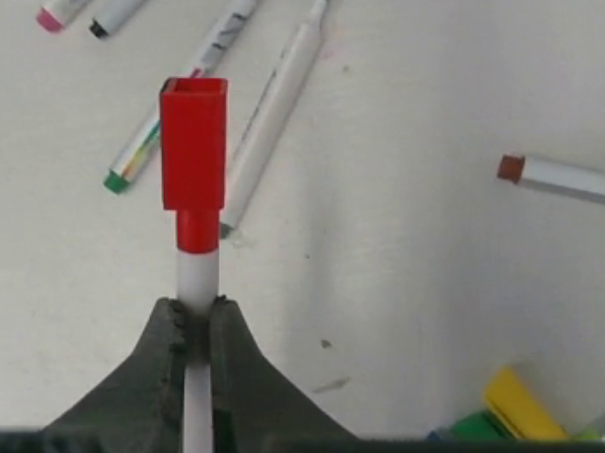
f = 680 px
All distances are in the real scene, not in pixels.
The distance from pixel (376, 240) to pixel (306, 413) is 186 mm.
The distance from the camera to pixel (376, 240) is 271 mm.
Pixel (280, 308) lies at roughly 273 mm from the camera.
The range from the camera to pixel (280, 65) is 274 mm.
